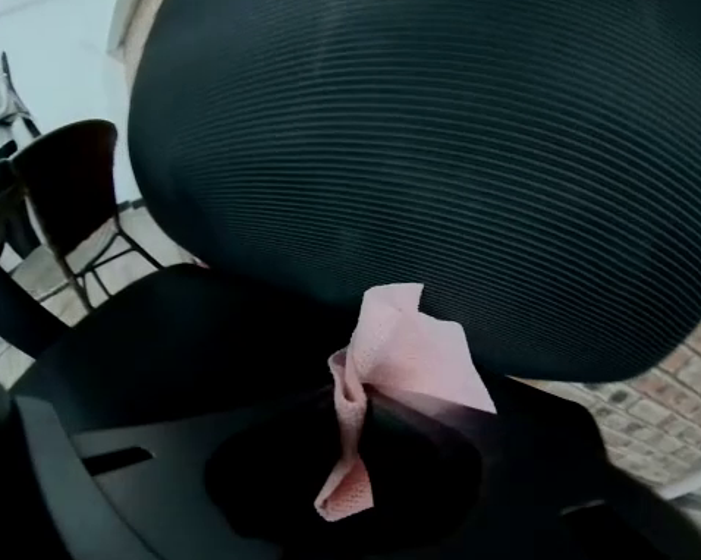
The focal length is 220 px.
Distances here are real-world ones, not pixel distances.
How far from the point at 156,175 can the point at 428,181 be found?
0.774ft

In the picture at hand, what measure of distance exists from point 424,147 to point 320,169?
50mm

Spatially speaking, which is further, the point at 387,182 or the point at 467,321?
the point at 467,321

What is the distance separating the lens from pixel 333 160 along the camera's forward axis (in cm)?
9.3

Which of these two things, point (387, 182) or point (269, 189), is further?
point (269, 189)

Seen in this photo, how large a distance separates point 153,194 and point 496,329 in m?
0.33

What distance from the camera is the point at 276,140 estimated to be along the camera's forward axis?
96 millimetres

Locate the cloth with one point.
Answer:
(415, 343)

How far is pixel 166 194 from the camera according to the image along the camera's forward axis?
0.546ft

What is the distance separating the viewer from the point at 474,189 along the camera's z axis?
0.253 feet

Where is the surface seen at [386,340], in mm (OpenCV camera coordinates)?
(19, 32, 114)

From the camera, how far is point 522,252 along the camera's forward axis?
0.08 meters

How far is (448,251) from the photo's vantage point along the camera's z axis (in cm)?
9.9

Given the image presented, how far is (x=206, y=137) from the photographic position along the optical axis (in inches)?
4.38

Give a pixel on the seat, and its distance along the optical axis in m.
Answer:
[170,336], 0.160 m

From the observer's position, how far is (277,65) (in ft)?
0.23

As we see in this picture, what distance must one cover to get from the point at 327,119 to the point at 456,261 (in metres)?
0.09

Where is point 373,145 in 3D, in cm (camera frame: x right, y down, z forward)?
(1.0, -5.6, 8.3)

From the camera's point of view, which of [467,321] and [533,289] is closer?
[533,289]
